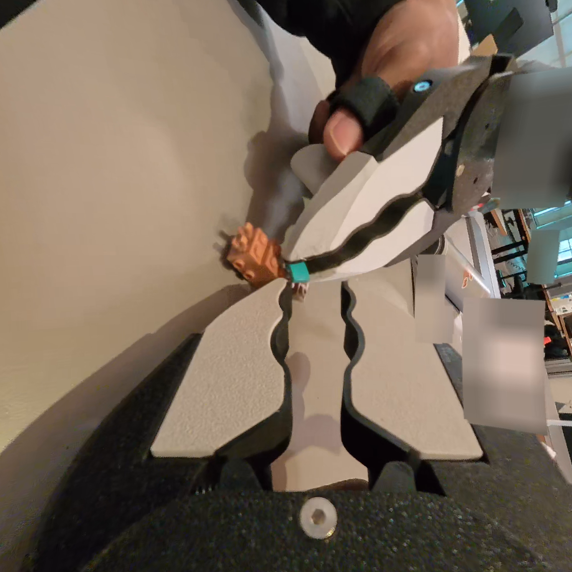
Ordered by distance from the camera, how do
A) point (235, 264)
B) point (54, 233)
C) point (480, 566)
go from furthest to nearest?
1. point (235, 264)
2. point (54, 233)
3. point (480, 566)

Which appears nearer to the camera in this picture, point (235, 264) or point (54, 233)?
point (54, 233)

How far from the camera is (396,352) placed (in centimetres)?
8.4

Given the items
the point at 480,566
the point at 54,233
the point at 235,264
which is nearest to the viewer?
the point at 480,566

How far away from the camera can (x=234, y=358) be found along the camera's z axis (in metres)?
0.086

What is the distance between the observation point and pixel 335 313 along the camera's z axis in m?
0.199

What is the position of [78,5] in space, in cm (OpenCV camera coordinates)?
(-8.2, -11.2, 14.2)

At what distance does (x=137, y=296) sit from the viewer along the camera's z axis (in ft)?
0.392

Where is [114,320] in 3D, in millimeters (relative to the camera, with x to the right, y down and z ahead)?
(-57, 13, 111)

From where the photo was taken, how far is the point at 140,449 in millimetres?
64

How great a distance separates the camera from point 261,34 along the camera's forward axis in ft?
0.783

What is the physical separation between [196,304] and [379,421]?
0.303 feet

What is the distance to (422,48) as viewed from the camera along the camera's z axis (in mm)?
156

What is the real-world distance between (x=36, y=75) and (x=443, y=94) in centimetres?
15.2

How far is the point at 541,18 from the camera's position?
385.2 centimetres

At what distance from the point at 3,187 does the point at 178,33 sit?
0.130m

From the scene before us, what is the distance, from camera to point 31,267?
0.102 metres

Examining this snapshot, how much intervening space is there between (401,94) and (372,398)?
0.487 feet

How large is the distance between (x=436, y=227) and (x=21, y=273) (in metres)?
0.192

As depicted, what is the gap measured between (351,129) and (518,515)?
0.144 metres

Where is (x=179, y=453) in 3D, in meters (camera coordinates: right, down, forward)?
(-0.021, 0.034, 0.063)
